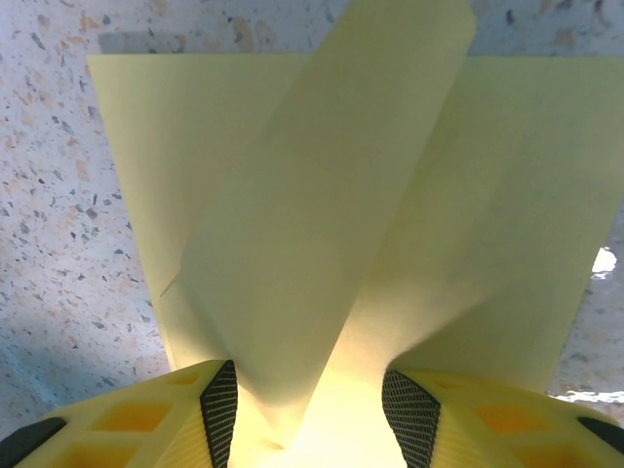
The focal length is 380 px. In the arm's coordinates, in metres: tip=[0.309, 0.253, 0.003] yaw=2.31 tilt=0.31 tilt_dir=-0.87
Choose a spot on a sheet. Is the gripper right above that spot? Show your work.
Sheet: at (312, 195)
Going straight down, the gripper lands at: (320, 375)
Offset right in the picture ≈ -0.001 m
Offset up in the picture ≈ 0.047 m
Picture right, in the arm's axes = (cos(yaw), sin(yaw)) = (cos(2.31), sin(2.31)) = (-0.674, 0.739)
Picture up, in the arm's axes = (-sin(yaw), cos(yaw)) = (-0.739, -0.674)
Move = offset right · picture right + offset up · picture up = -0.001 · (-0.674, 0.739) + 0.047 · (-0.739, -0.674) = (-0.034, -0.032) m
New position = tip + move = (0.309, 0.253) + (-0.034, -0.032) = (0.275, 0.221) m
Length of the move = √((-0.034)² + (-0.032)²) = 0.047 m
Lined up (within 0.02 m)? 0.047 ≥ 0.02, so no
